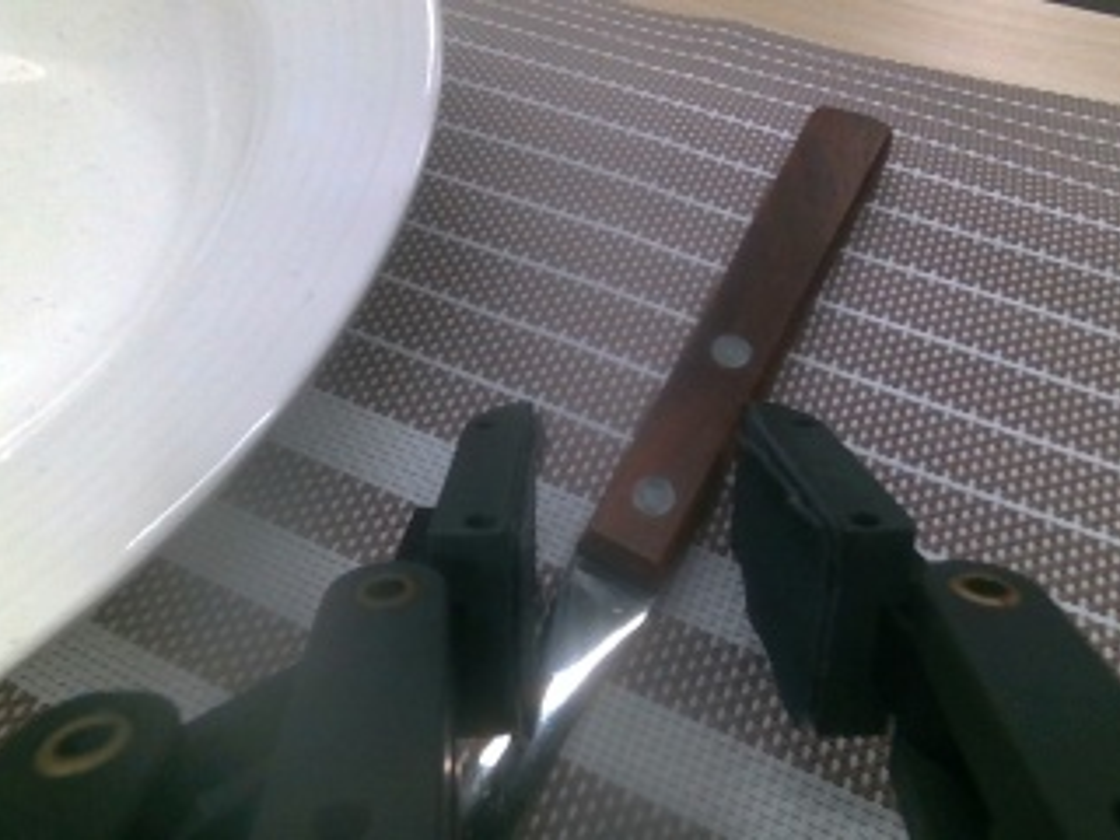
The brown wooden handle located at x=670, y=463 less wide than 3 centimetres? Yes
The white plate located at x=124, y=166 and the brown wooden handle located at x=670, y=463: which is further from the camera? The white plate, I'd say.
